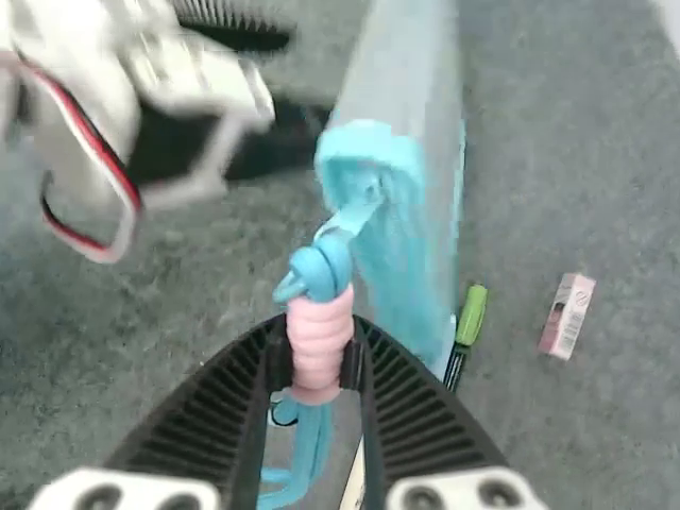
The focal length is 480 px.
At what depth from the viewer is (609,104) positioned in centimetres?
38.7

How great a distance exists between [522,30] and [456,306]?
22.2 cm

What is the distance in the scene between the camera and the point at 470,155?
347 mm

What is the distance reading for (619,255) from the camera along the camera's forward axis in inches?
14.72

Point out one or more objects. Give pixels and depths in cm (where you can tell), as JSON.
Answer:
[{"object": "light blue pouch", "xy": [409, 159]}, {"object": "small pink eraser", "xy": [563, 315], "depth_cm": 34.0}, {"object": "green pen", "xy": [468, 315], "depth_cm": 32.5}]

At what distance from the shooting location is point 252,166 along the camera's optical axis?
0.145 m

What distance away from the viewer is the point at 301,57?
1.066 feet

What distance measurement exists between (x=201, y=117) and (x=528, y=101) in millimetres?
312

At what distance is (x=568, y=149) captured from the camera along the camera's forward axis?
1.227 ft

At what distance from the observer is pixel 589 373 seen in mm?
353

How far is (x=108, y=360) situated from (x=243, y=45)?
7.73 inches

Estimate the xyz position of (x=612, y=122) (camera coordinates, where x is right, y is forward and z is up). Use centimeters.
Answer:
(21.1, 38.6, 10.7)

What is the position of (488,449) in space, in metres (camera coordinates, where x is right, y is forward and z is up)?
(0.024, 0.085, -0.034)

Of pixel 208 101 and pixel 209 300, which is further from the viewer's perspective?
pixel 209 300

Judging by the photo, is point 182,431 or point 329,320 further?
point 329,320

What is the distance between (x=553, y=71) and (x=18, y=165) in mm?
374

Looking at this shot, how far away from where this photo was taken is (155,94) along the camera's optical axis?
0.113 metres

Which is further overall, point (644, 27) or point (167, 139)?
point (644, 27)
